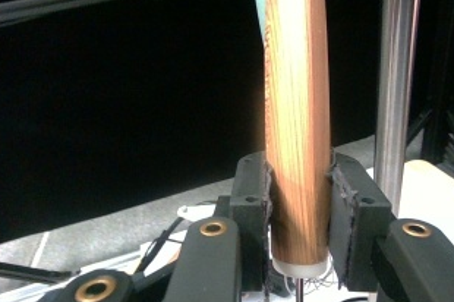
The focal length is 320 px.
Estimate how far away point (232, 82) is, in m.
1.26
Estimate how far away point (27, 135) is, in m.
1.12
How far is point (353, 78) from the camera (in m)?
1.44
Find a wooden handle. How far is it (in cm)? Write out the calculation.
Pixel: (298, 151)
Edges: (265, 134), (328, 134)
Size in pixels = 328 − 265 = 63 px
Real size ≈ 2.0 cm
Depth = focal length × real size ÷ size in pixels = 320 × 2.0 ÷ 63 = 10.2 cm
